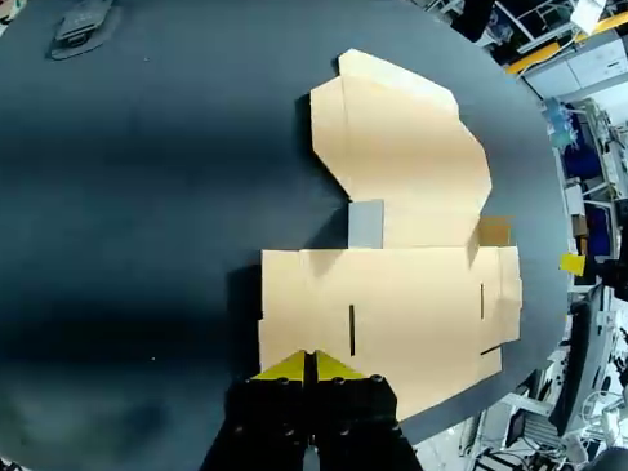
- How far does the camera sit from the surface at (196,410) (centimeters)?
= 16.1
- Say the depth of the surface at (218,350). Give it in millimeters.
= 175
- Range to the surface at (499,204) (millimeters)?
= 327
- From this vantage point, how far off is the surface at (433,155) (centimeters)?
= 27.5
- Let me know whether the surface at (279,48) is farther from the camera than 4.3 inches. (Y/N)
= Y.
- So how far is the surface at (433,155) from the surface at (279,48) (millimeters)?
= 200
